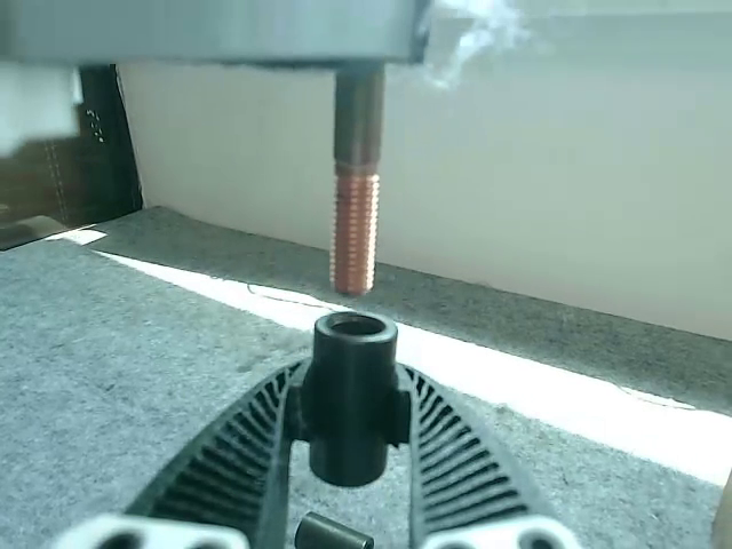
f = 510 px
- Estimate the camera's range to the bolt at [356, 235].
- Approx. 0.105 m.
- what depth is pixel [249, 254] at
- Approx. 0.607 m.
- Is the sleeve at [353, 343] at a shallower depth than pixel [214, 320]?
- Yes.
